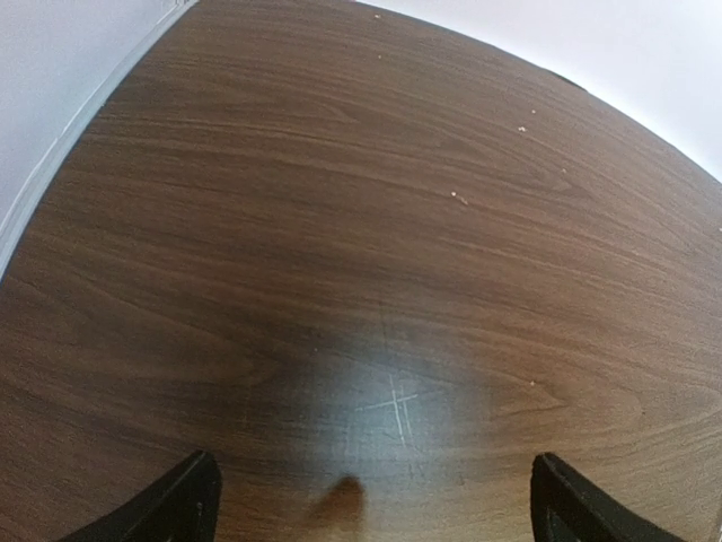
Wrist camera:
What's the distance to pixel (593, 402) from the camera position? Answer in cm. 21.8 cm.
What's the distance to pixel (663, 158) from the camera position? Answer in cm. 43.2 cm.
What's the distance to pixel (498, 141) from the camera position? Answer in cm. 30.6 cm.
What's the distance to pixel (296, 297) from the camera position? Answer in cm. 19.8 cm.
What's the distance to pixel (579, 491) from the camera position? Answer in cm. 6.8 cm.
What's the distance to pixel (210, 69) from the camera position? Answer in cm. 26.1 cm.
